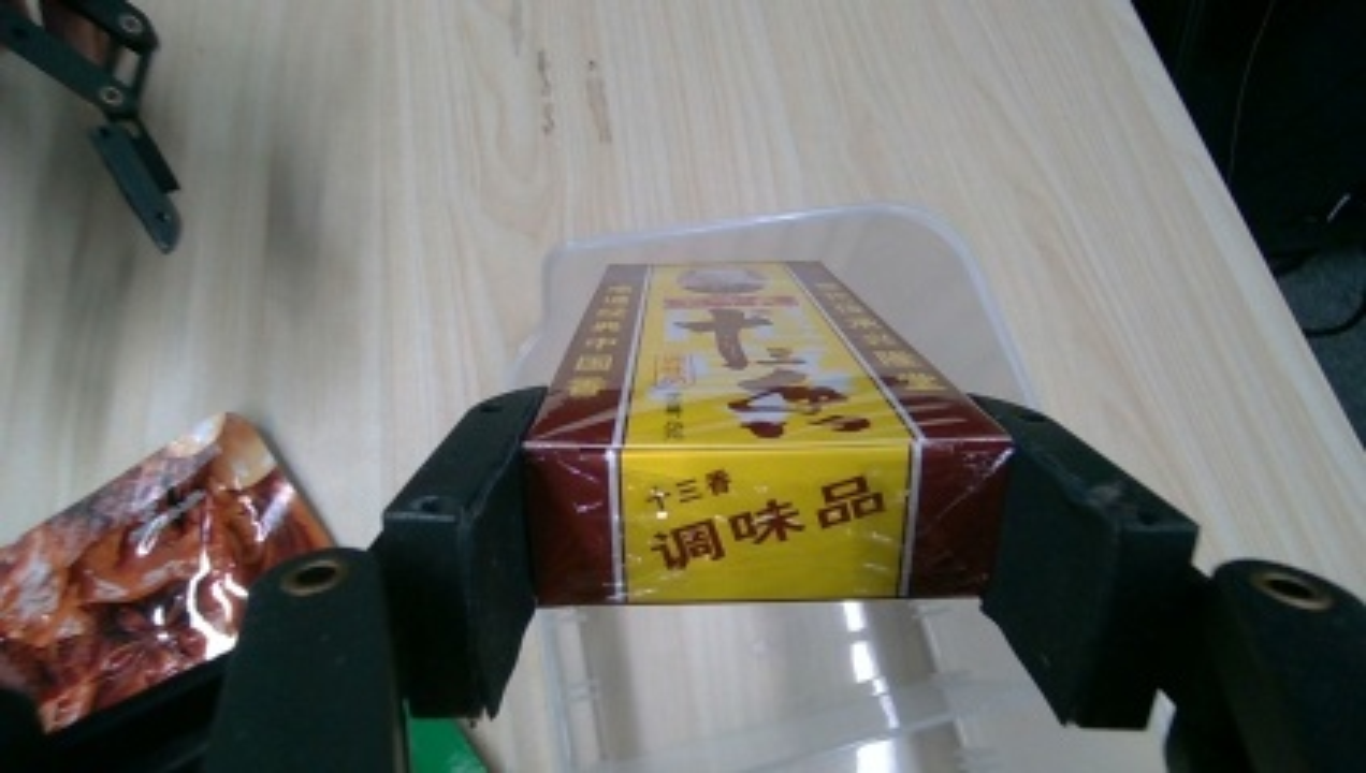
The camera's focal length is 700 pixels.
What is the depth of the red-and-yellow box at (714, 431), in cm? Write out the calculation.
Actual size ≈ 5.6 cm
Edges: (529, 435), (996, 427)
Size in pixels = √((996 - 529)² + (435 - 427)²) = 467 px
Distance = focal length · actual size / size in pixels = 700 · 5.6 / 467 = 8.4 cm
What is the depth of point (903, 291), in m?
0.244
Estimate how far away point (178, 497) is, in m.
0.238
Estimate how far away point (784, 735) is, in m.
0.240
